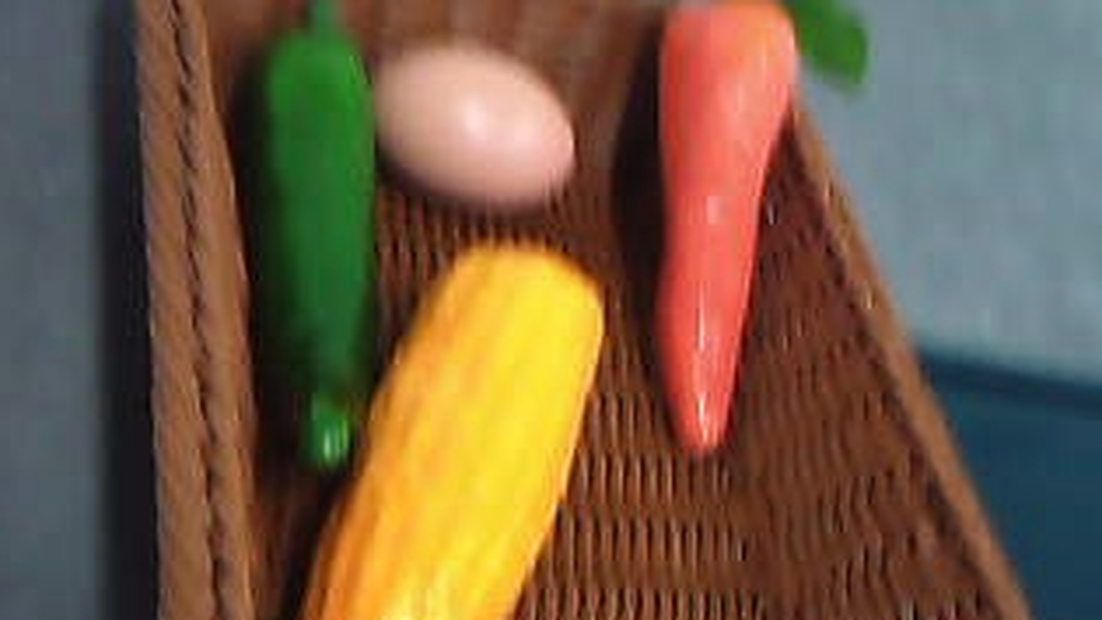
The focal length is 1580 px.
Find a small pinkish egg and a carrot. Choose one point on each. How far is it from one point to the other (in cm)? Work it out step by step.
Small pinkish egg: pixel (477, 124), depth ≈ 43.3 cm
Carrot: pixel (722, 197), depth ≈ 44.9 cm
Offset across the image ≈ 6.8 cm
Depth offset = 44.9 − 43.3 = 1.6 cm
Total distance = √(offset across the image² + depth offset²) = √(6.8² + 1.6²) = 7.0 cm
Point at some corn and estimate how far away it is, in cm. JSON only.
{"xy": [446, 485], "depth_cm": 33.0}
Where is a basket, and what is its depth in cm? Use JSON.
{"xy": [701, 607], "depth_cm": 40.7}
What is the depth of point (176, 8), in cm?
37.0
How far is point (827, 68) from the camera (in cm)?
52.2
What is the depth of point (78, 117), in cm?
42.5
